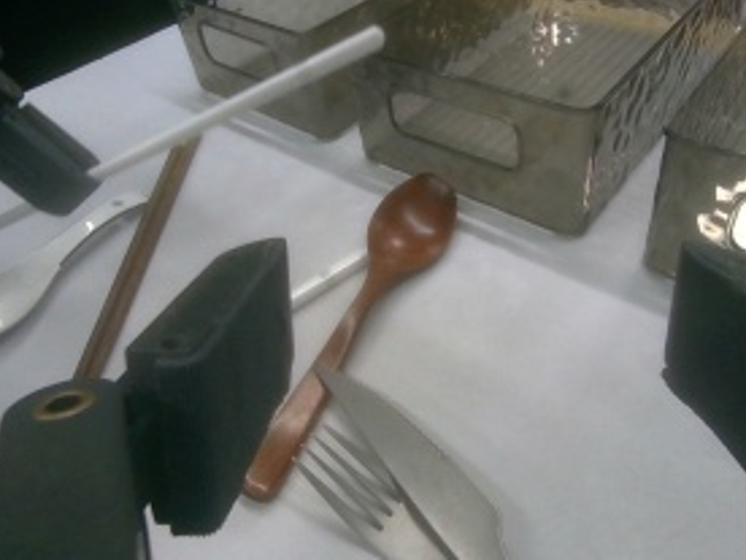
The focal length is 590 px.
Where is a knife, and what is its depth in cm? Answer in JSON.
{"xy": [458, 512], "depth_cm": 20.0}
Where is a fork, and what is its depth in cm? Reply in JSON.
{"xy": [360, 493], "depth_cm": 21.5}
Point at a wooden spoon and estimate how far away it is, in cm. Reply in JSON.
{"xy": [412, 220], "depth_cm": 29.6}
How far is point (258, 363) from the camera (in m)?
0.078
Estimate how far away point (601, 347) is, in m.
0.254
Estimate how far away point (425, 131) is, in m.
0.338
